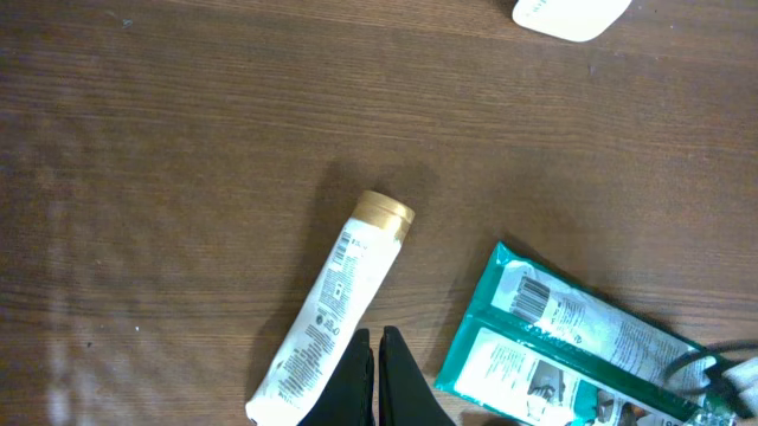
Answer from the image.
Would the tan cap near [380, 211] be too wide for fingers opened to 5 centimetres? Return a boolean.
False
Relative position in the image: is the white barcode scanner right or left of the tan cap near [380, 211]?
Right.
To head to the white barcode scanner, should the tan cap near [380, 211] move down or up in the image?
Down.
